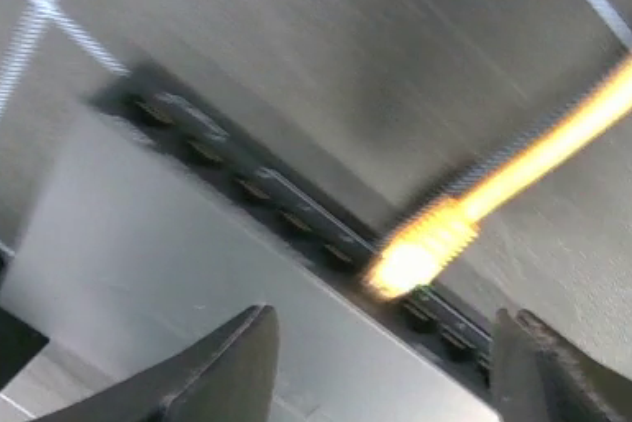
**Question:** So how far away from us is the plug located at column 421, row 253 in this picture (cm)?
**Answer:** 16.8 cm

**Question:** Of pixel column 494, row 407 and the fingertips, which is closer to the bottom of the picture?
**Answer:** pixel column 494, row 407

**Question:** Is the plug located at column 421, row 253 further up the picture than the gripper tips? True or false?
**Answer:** true

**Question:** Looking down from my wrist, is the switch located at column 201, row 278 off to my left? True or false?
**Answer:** true

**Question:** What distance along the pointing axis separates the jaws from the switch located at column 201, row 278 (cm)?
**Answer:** 2.6 cm

